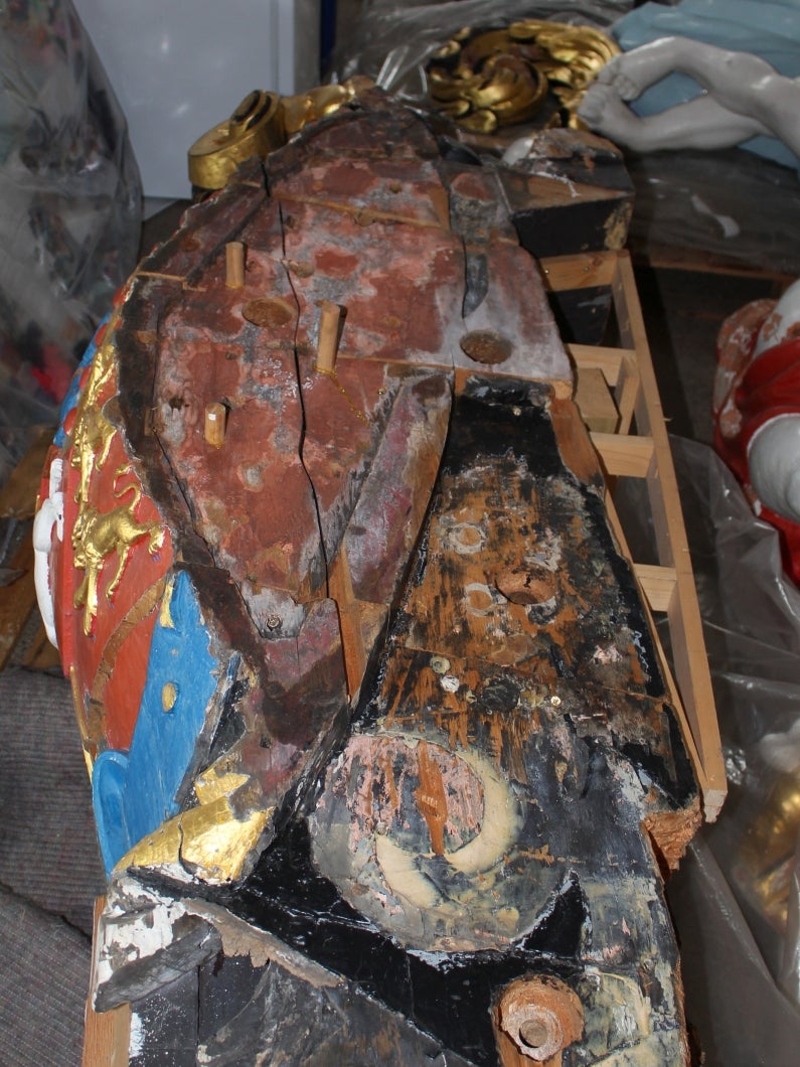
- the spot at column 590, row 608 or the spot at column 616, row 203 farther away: The spot at column 616, row 203.
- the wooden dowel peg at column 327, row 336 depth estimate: 5 ft.
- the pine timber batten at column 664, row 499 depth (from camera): 6 ft.
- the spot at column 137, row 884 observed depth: 4 ft.
